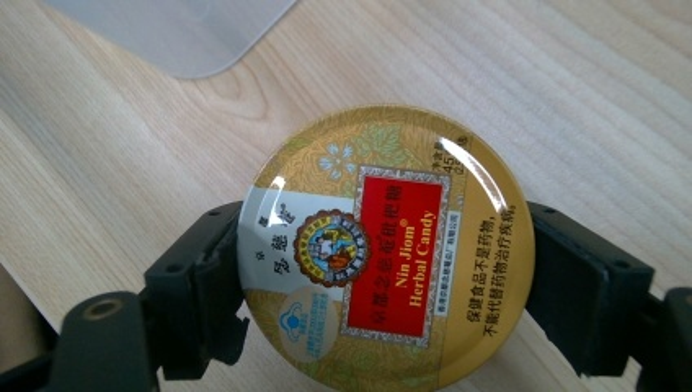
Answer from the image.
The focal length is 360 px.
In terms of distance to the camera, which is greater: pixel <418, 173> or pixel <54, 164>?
pixel <54, 164>
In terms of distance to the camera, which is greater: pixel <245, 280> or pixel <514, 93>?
pixel <514, 93>
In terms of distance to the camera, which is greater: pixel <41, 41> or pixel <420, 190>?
pixel <41, 41>
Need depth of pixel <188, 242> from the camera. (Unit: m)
0.076 meters
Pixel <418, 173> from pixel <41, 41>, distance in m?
0.168 meters
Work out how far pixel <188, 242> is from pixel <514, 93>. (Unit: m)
0.114 meters
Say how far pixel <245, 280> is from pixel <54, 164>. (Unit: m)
0.116 meters
